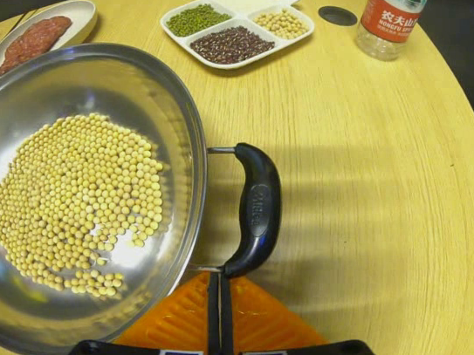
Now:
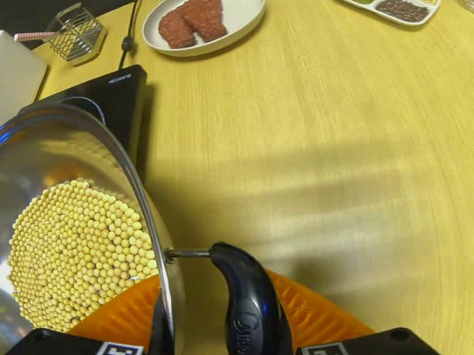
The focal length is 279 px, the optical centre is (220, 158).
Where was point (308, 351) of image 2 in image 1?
on the gripper
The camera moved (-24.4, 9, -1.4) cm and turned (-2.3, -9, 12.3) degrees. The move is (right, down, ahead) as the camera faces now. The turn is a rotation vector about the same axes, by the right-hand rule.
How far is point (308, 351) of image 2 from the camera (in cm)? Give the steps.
In image 1: it moves with the camera, so can't triangulate
Estimated depth ≈ 6.2 cm
